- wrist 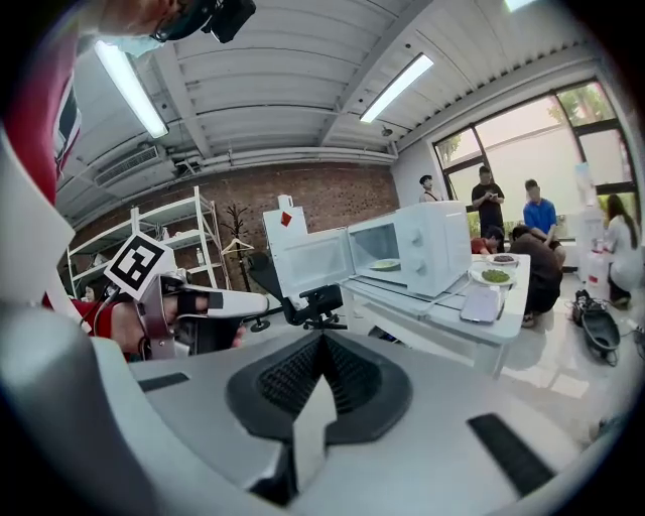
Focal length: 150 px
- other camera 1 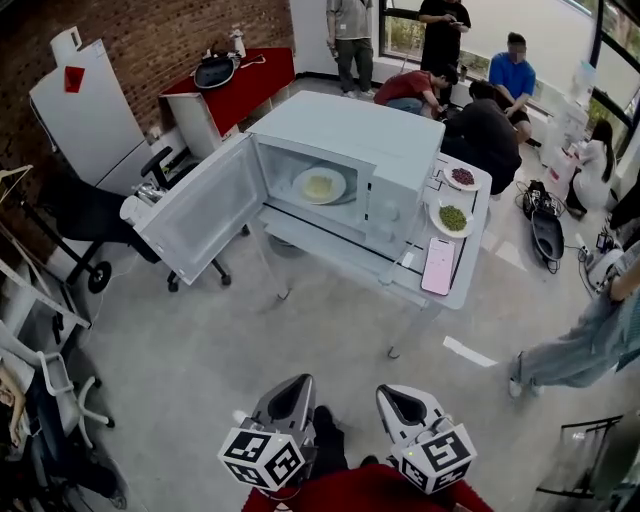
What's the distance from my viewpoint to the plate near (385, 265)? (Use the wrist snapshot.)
1.8 ft
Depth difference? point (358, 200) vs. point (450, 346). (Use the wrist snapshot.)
7.8 ft
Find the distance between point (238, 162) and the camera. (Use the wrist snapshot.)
5.9 ft
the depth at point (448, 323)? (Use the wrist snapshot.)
0.8 ft
